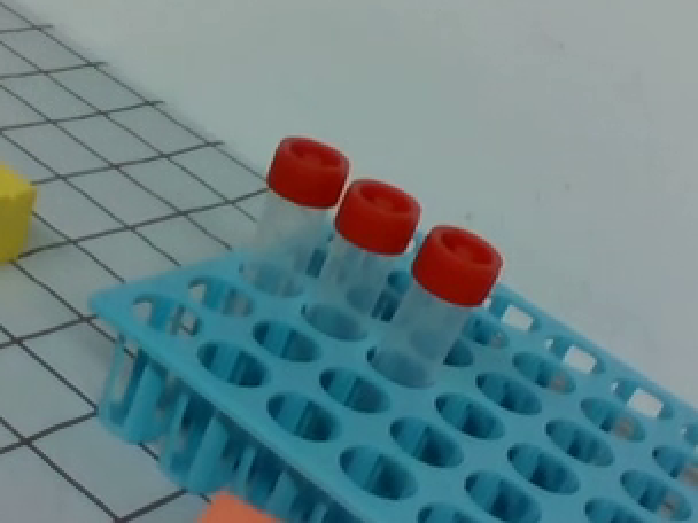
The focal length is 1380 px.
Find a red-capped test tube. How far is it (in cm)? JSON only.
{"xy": [458, 267], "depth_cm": 48.2}
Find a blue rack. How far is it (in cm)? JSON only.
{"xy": [524, 505], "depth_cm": 47.0}
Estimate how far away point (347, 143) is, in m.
0.723
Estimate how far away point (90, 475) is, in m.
0.481
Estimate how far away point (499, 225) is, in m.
0.683
